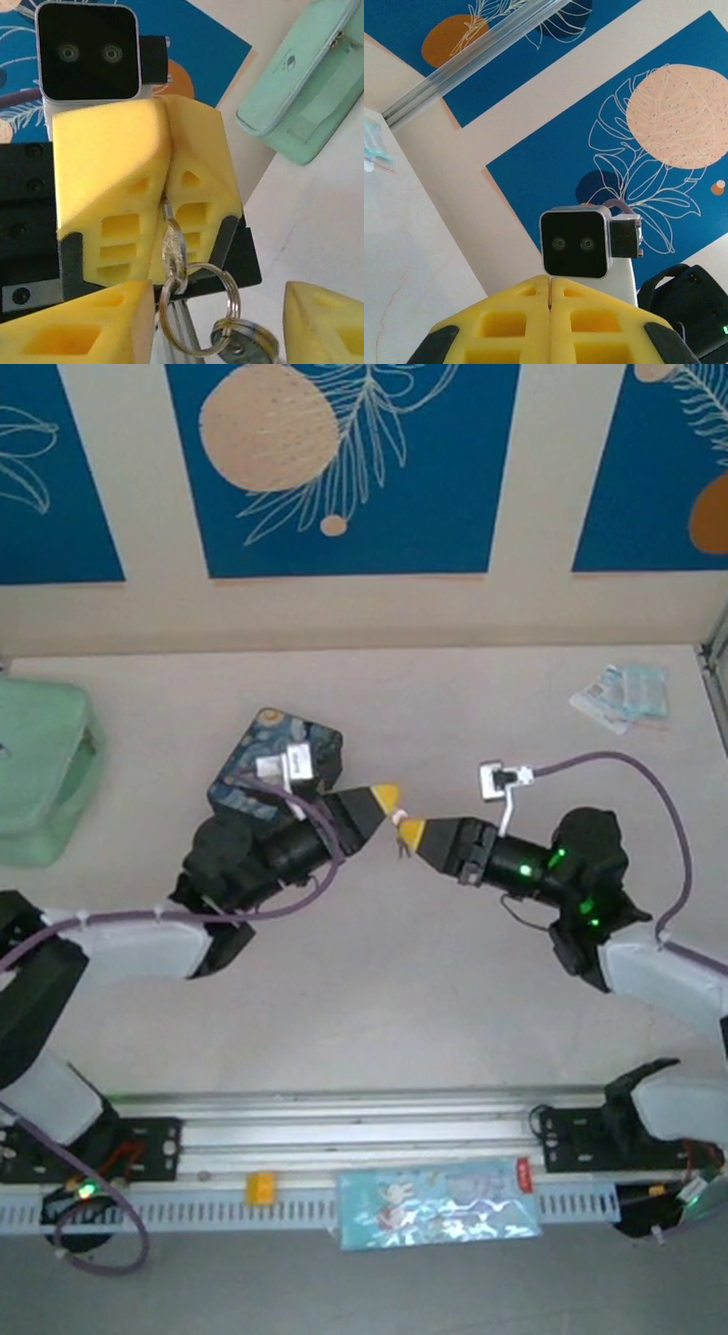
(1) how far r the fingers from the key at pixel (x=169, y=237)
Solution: 24 millimeters
